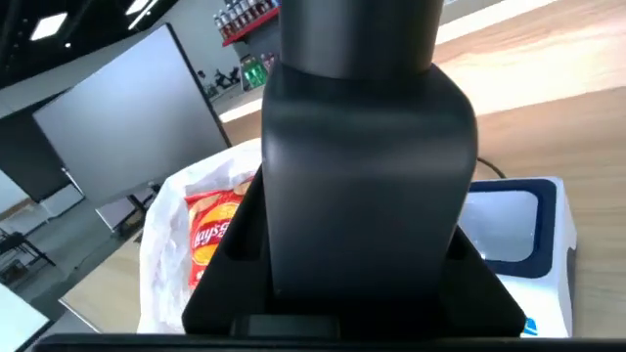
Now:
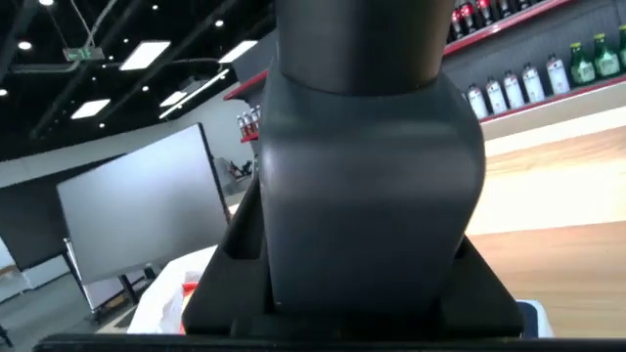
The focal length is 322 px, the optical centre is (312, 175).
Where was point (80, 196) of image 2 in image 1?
[62, 122]
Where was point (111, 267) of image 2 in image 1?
[115, 190]
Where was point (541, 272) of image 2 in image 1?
[553, 146]
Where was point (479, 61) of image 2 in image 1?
out of view
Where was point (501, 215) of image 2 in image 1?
[512, 91]
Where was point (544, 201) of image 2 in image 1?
[562, 70]
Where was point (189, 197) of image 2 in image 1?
[175, 110]
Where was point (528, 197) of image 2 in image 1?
[545, 66]
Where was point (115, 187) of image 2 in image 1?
[95, 109]
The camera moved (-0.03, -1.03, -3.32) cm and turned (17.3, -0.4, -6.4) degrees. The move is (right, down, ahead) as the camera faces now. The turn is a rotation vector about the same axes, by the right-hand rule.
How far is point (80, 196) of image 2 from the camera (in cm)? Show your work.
Same point in image 1: (62, 122)
Lens distortion: small
With the camera's turn undone = (62, 122) rotated by (-17.3, 0.4, 6.4) degrees = (72, 193)
Shift in x = 72 - 80 = -8 px, too small to triangulate
Depth ≈ 81.9 cm
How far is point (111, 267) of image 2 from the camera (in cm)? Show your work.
Same point in image 1: (115, 190)
Lens distortion: small
With the camera's turn undone = (115, 190) rotated by (-17.3, 0.4, 6.4) degrees = (102, 268)
Shift in x = 102 - 111 = -9 px, too small to triangulate
Depth ≈ 79.6 cm
